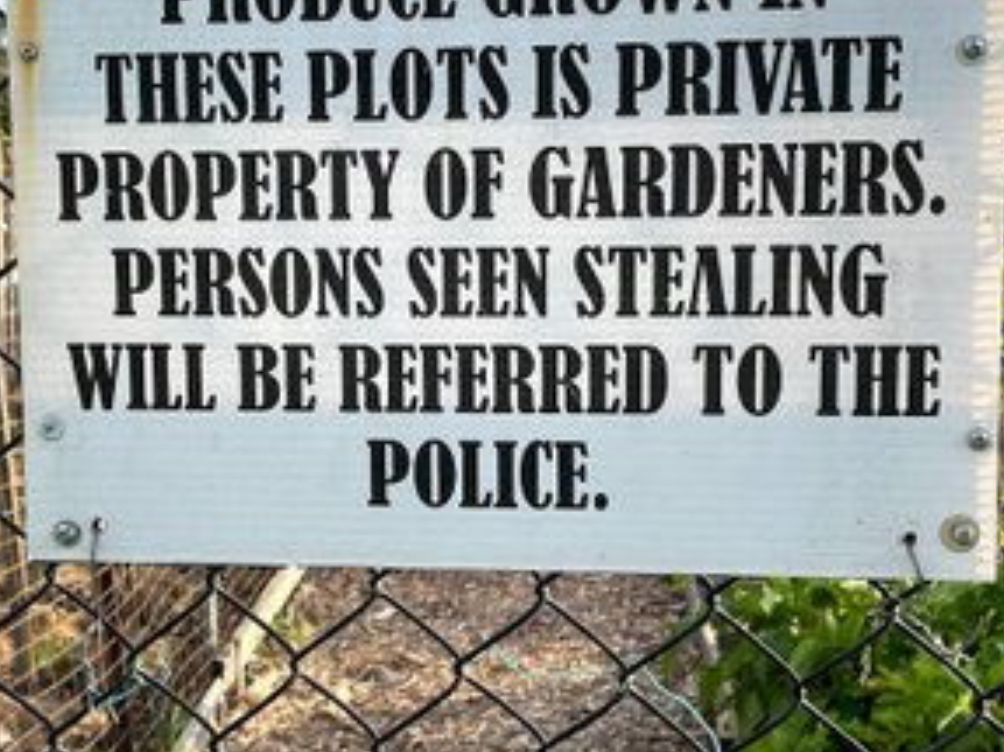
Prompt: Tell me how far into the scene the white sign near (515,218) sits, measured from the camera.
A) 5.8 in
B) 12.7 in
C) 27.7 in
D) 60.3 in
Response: C)

